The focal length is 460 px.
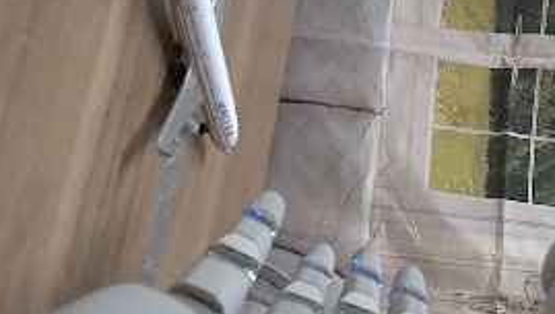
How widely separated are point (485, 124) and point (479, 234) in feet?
0.41

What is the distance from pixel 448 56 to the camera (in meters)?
0.56

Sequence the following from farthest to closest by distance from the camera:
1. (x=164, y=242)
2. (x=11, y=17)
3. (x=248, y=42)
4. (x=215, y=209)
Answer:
(x=248, y=42)
(x=215, y=209)
(x=164, y=242)
(x=11, y=17)

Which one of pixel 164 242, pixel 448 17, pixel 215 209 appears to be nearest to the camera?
pixel 164 242

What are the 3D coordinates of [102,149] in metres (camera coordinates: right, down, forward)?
(-0.064, 0.000, 0.198)

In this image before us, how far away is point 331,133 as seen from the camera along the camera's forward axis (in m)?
0.56

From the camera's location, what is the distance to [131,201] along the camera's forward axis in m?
0.23

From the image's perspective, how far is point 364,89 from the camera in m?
0.56

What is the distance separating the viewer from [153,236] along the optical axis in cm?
25.3

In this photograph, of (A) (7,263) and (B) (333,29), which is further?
(B) (333,29)

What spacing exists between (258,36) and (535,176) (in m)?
0.35

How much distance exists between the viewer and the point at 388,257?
517 millimetres

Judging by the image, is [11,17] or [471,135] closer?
[11,17]

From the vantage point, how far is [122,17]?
0.674 ft

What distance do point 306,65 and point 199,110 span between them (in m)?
0.33

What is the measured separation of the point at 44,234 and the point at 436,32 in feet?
1.70

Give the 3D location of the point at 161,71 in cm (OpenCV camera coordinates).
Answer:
(-5.1, -3.5, 24.5)

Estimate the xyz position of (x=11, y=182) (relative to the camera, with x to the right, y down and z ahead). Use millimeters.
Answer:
(-73, 9, 151)

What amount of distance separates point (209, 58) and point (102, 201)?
82 mm

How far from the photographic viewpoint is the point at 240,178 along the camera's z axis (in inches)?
16.72

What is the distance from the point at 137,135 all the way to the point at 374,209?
354mm

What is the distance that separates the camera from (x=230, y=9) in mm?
342

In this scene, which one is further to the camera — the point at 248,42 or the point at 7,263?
the point at 248,42
